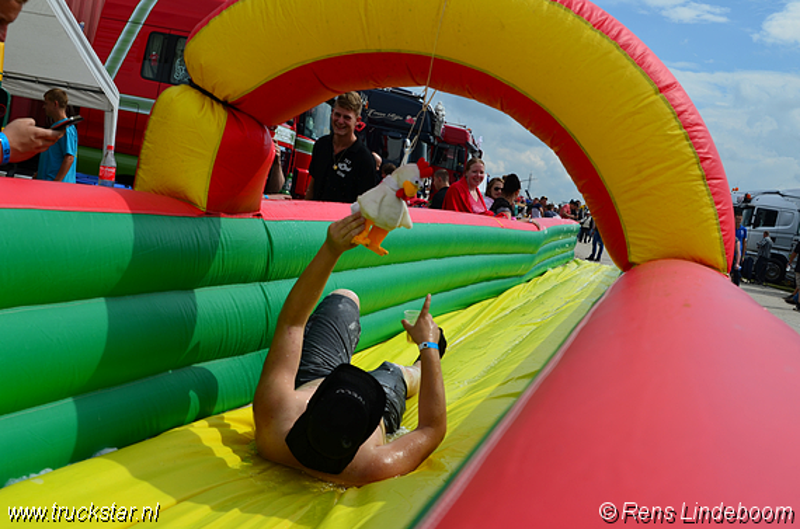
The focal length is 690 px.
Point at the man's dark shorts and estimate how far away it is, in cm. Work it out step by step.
Position in the image: (340, 350)
Endpoints: (312, 315), (402, 420)
Apparent size = √((402 − 312)² + (420 − 315)²) = 138 px
Physical size ≈ 50.0 cm
Depth = focal length × physical size / apparent size = 690 × 50.0 / 138 = 250.0 cm
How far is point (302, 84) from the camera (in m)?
2.268
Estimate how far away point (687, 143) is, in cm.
187.4
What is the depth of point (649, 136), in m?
1.901
